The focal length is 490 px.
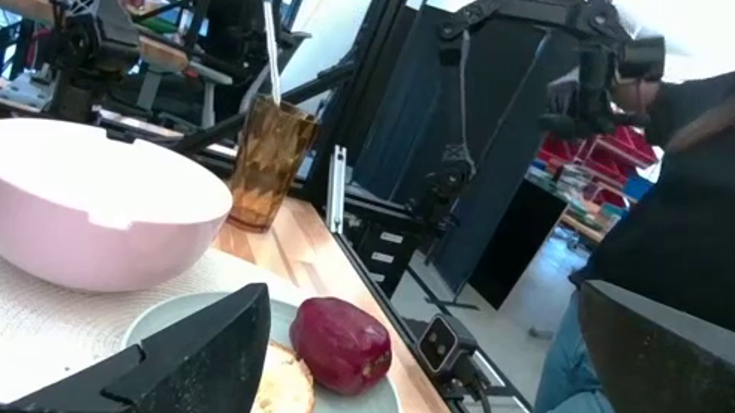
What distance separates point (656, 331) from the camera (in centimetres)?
7.8

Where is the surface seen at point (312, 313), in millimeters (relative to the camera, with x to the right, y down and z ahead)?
(-42, 82, 371)

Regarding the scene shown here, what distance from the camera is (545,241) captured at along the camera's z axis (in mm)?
3081

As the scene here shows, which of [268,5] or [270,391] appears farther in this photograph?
[268,5]

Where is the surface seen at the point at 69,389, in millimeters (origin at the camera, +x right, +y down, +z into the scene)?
(-38, 23, 61)

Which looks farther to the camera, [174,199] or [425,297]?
[425,297]

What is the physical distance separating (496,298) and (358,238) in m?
2.627

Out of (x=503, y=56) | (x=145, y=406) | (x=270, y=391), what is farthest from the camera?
(x=503, y=56)

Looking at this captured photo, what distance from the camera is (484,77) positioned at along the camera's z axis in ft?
9.802

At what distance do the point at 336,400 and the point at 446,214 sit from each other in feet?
2.153

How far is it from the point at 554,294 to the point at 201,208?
342.1 centimetres

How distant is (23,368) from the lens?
288 millimetres

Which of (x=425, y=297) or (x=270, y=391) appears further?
(x=425, y=297)

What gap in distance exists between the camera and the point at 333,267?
617 mm

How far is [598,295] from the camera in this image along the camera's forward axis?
9.8 centimetres

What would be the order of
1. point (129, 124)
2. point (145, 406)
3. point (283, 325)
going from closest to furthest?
point (145, 406) → point (283, 325) → point (129, 124)

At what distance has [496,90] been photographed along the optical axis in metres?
2.967

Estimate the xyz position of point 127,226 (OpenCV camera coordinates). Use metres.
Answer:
(-0.155, 0.013, 0.317)

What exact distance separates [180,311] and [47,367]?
0.293 ft

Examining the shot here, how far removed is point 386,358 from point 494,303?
122.69 inches

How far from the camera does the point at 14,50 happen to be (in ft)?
5.997

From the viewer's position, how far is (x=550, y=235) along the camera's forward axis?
3.070 meters

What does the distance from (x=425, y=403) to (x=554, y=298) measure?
3.316m
